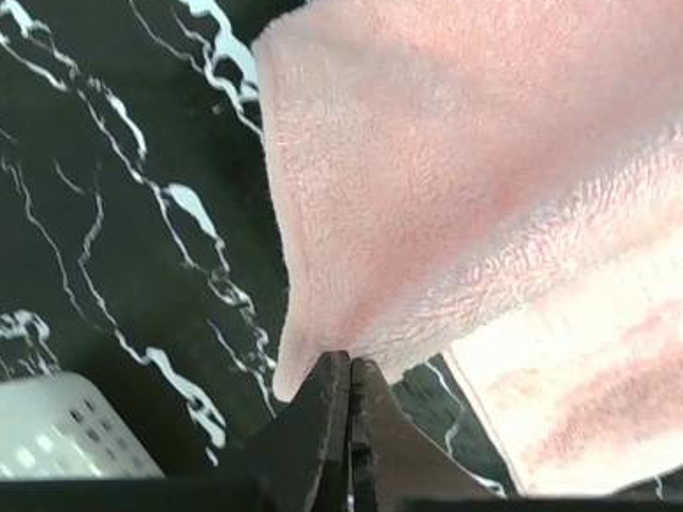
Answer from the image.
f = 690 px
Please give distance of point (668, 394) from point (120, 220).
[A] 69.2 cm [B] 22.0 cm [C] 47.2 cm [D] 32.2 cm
[B] 22.0 cm
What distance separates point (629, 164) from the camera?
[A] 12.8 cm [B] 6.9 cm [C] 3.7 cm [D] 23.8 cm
[A] 12.8 cm
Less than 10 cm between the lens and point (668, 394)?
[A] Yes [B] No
[B] No
